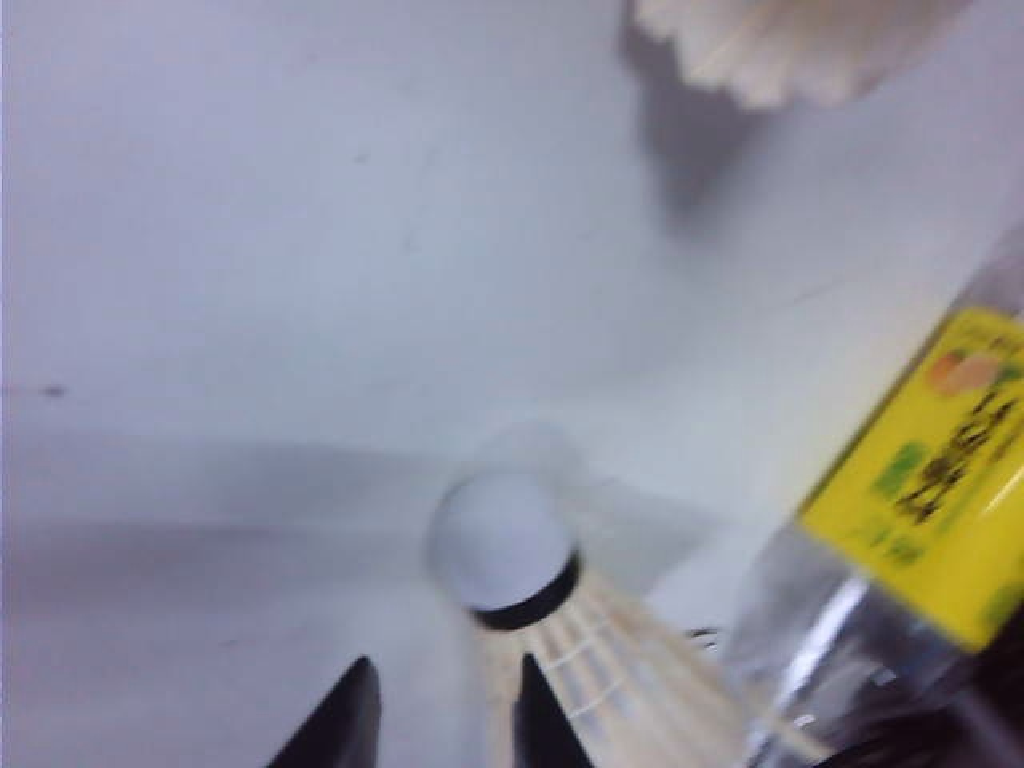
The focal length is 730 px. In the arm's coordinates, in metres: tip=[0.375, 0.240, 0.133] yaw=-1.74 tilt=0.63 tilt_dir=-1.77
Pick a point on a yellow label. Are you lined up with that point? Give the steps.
Yellow label: at (922, 500)
Where the gripper would land if lowered straight down: (308, 459)
Error right in the picture ≈ 0.158 m
Error up in the picture ≈ -0.057 m
Picture right, in the arm's axes = (cos(yaw), sin(yaw)) = (cos(-1.74), sin(-1.74)) = (-0.168, -0.986)
Picture up, in the arm's axes = (-sin(yaw), cos(yaw)) = (0.986, -0.168)
Move = error right × picture right + error up × picture up = 0.158 × (-0.168, -0.986) + (-0.057) × (0.986, -0.168) = (-0.083, -0.146) m
Target = tip + move = (0.375, 0.240) + (-0.083, -0.146) = (0.292, 0.094) m
Length of the move = √((-0.083)² + (-0.146)²) = 0.168 m
Lined up (within 0.02 m)? 0.168 ≥ 0.02, so no
